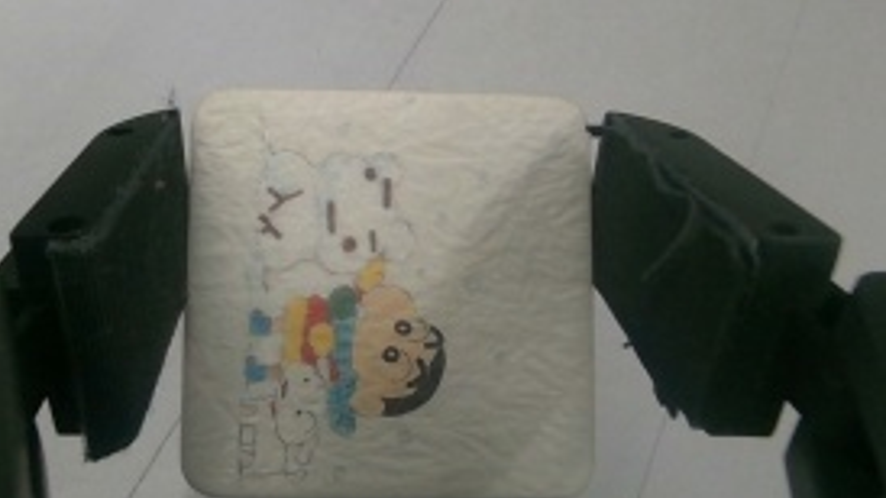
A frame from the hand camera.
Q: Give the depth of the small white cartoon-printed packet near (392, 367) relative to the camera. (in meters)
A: Roughly 0.089 m
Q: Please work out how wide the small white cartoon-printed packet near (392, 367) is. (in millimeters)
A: Roughly 52 mm
